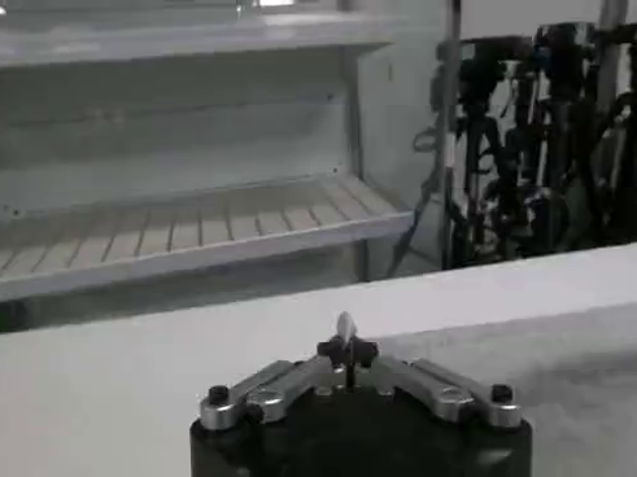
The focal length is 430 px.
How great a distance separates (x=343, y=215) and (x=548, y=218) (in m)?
0.575

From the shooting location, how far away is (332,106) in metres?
1.144

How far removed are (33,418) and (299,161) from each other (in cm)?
92.3

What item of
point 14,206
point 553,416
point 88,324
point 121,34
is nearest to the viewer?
point 553,416

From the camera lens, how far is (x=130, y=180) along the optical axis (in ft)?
3.533

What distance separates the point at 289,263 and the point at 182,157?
1.317 ft

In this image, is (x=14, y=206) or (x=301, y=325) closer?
(x=301, y=325)

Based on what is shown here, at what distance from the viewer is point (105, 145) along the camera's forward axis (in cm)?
103.6

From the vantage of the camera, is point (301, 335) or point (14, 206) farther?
point (14, 206)

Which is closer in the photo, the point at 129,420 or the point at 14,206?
the point at 129,420

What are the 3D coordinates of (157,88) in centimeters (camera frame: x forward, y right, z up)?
(102.4, -38.4, 35.8)

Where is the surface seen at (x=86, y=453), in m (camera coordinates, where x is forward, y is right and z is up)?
(0.302, -0.166, -0.154)

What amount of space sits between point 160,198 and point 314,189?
1.281 feet

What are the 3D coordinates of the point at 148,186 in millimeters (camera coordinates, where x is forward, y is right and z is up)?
(1092, -433, 134)

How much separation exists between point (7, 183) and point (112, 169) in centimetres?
23.5

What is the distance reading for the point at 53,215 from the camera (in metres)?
1.020

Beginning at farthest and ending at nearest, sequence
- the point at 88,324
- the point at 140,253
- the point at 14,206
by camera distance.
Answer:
the point at 14,206 > the point at 140,253 > the point at 88,324

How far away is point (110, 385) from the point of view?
14.46 inches

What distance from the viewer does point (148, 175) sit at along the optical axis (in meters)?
1.083

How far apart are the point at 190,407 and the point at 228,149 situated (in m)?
0.868

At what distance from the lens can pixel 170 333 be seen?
0.434 m

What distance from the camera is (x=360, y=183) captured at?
1114mm

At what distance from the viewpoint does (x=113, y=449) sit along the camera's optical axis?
30.4 cm
